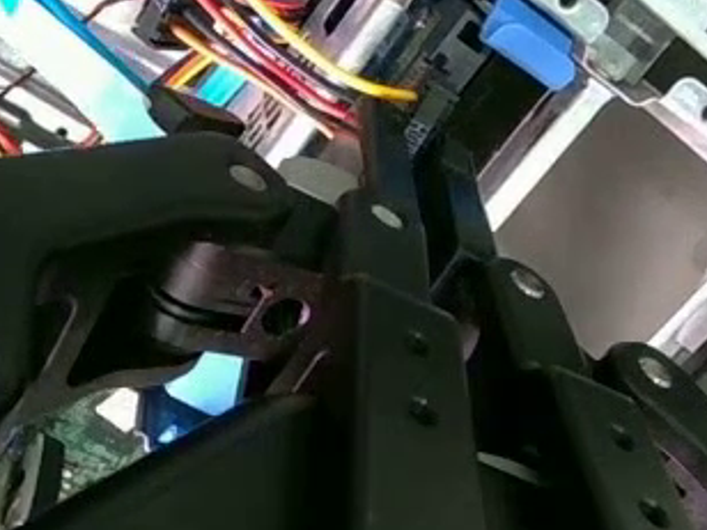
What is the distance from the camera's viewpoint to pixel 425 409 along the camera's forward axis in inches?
3.41

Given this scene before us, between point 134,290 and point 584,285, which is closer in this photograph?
point 134,290

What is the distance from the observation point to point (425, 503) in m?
0.075

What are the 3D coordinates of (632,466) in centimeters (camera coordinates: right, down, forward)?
(2.8, 2.0, 9.2)

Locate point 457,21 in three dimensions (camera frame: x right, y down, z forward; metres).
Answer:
(0.018, -0.043, 0.158)

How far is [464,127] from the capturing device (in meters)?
0.167

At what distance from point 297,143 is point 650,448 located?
99 mm

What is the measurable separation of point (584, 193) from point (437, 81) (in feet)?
0.375

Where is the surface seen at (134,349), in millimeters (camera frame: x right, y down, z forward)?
(-27, 10, 112)

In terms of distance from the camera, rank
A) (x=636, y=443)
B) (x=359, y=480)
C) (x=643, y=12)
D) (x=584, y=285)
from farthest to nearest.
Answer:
1. (x=584, y=285)
2. (x=643, y=12)
3. (x=636, y=443)
4. (x=359, y=480)

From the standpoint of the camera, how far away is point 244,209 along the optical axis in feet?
0.348

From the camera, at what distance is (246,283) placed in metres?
0.111

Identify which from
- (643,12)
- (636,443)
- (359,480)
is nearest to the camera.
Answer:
(359,480)

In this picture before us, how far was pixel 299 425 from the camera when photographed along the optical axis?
8.8 centimetres

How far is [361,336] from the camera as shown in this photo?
91 mm

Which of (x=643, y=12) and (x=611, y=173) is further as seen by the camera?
(x=611, y=173)

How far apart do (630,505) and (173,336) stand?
5.6 centimetres

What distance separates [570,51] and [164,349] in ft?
0.297

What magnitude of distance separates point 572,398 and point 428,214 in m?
0.051

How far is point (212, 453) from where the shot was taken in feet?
0.261

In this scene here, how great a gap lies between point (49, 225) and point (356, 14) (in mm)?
104

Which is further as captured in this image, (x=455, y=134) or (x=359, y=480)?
(x=455, y=134)

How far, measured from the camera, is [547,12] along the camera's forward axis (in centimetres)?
15.5
